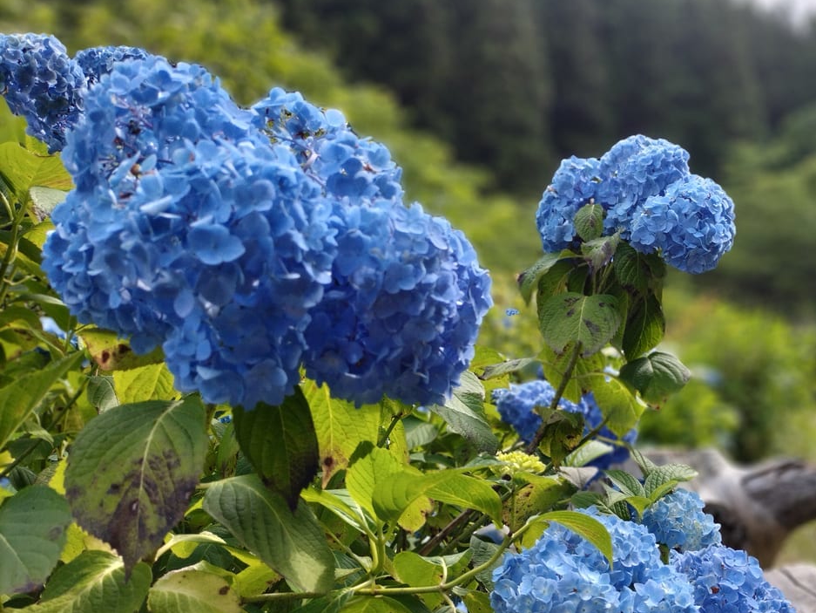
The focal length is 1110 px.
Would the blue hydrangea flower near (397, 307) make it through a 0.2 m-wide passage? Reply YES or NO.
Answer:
YES
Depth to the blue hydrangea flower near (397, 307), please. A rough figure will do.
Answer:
~64 cm
